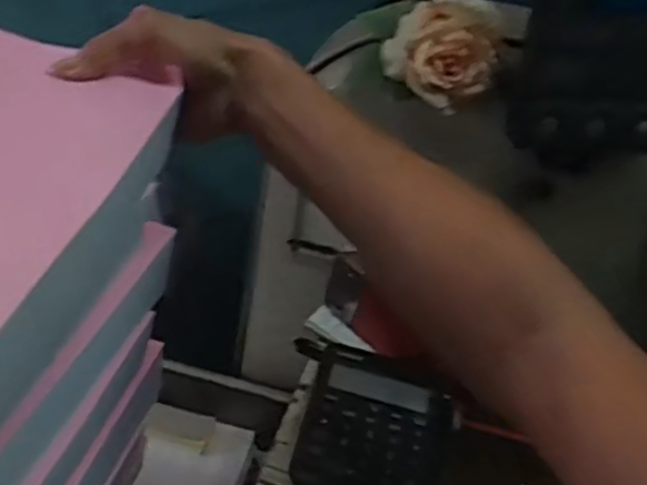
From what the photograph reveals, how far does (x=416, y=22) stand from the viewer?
0.697m

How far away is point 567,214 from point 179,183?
34.27 inches

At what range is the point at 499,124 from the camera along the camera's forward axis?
27.95 inches

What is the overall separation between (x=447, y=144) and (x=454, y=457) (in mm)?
404

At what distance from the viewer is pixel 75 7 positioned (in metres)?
1.190

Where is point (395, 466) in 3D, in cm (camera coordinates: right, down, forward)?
(5.2, 16.6, 58.1)

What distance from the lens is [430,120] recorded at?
0.745 m

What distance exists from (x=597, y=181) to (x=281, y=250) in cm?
32.1

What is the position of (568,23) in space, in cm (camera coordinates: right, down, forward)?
(18.0, -16.1, 64.4)

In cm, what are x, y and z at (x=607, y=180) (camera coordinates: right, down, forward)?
(23.9, -5.0, 72.3)

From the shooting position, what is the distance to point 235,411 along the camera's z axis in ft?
3.150

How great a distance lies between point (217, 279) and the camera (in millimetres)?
1556

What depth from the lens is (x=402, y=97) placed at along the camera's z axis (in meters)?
0.731

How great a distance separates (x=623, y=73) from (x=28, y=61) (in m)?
0.441

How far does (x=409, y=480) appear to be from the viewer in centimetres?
57.8

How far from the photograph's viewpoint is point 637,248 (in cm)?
74.0

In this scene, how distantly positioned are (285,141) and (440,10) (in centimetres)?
25.5

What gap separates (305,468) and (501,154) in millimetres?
330
